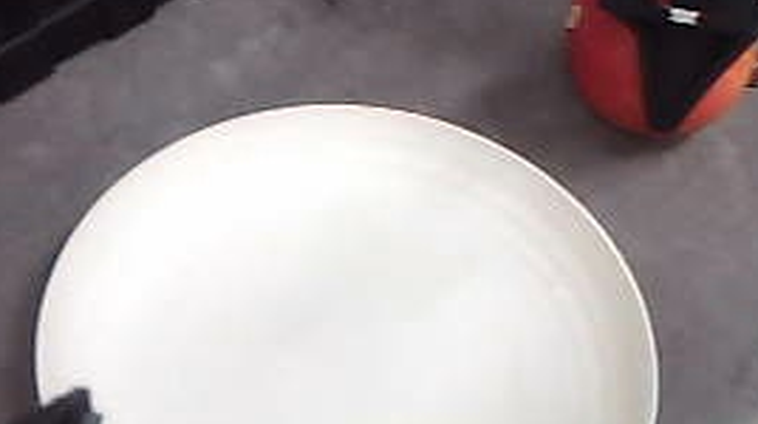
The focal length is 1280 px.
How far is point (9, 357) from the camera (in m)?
0.421
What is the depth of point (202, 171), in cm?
46.8
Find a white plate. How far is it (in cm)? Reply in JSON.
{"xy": [360, 346], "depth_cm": 45.1}
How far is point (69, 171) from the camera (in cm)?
47.7
